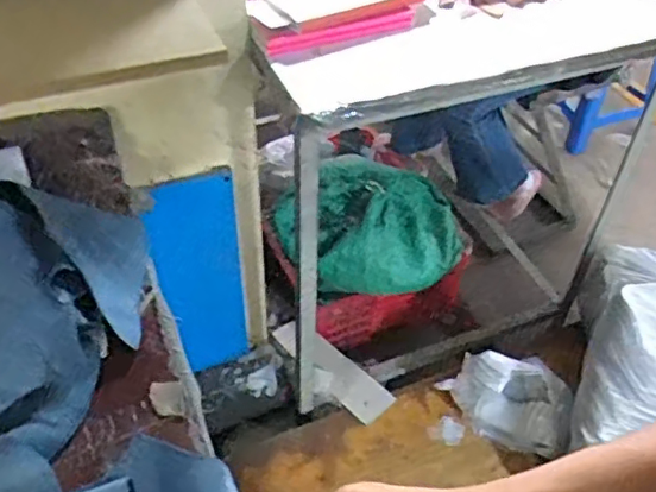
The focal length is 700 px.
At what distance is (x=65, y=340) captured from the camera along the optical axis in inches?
33.73

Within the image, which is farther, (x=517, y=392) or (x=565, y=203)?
(x=565, y=203)

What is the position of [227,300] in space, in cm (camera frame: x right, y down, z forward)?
(-21.3, 11.5, 151.2)

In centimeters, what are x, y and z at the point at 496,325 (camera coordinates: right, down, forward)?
(41.7, 19.5, 171.2)

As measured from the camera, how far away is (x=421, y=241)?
1.653 metres

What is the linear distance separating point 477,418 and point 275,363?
1.536 ft

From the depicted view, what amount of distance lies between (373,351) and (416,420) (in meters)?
0.296

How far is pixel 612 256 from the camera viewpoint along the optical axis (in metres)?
1.513

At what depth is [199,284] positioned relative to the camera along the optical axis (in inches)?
57.40

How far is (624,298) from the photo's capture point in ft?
3.664

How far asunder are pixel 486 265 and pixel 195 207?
868mm

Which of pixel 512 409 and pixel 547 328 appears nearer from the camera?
pixel 512 409

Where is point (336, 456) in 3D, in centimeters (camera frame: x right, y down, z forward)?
(2.0, 43.5, 145.5)

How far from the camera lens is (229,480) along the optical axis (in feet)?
2.530

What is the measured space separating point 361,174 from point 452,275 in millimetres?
351

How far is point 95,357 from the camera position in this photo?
87.0 centimetres

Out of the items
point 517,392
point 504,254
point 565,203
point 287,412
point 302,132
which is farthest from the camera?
point 565,203

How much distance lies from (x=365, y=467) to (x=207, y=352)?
423 mm

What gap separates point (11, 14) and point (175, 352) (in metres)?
0.519

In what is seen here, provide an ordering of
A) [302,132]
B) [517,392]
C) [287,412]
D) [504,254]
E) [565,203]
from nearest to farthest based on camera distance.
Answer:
[302,132] → [517,392] → [287,412] → [504,254] → [565,203]

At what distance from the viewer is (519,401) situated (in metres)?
1.384

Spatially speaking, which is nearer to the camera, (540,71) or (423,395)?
(540,71)

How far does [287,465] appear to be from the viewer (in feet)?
4.722
